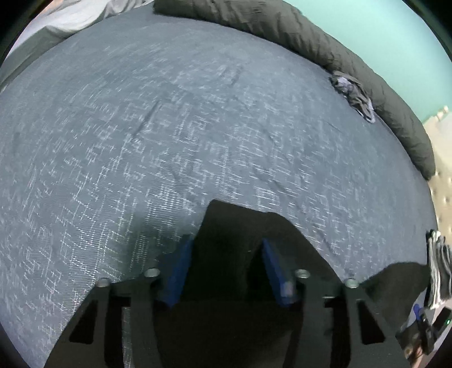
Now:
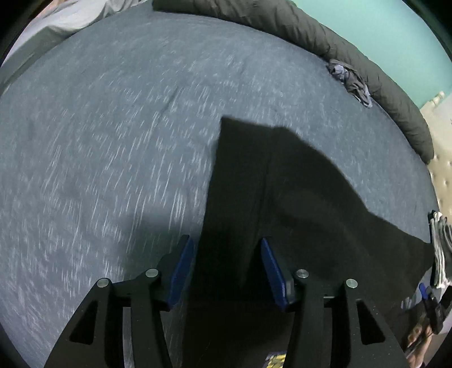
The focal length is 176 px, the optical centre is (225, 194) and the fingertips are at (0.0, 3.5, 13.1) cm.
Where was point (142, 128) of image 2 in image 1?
[111, 155]
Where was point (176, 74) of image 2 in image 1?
[158, 87]
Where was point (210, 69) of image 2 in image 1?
[197, 81]
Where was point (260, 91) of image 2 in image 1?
[250, 106]
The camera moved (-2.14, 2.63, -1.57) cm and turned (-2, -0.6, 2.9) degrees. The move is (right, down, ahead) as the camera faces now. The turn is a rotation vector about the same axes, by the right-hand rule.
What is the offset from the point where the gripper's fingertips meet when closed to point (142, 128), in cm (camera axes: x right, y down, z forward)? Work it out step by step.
Match in image 1: (111, 155)
Lens distortion: too large to triangulate
Depth by eye: about 14.0 cm
Right of the camera: about -7.6 cm
Down from the camera: about -6.0 cm
Offset = (right, down, depth) - fingertips = (-7.6, -6.0, 14.0) - (0.0, 3.5, 13.1) = (-7.6, -9.5, 0.9) cm
Between the fingers? no
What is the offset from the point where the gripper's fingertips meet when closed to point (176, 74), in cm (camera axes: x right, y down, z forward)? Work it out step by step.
Match in image 1: (158, 87)
Lens distortion: too large to triangulate
Depth by eye: about 18.3 cm
Right of the camera: about -6.4 cm
Down from the camera: about -15.7 cm
Offset = (right, down, depth) - fingertips = (-6.4, -15.7, 18.3) - (0.0, 3.5, 13.1) = (-6.4, -19.2, 5.2) cm
Between the fingers? no
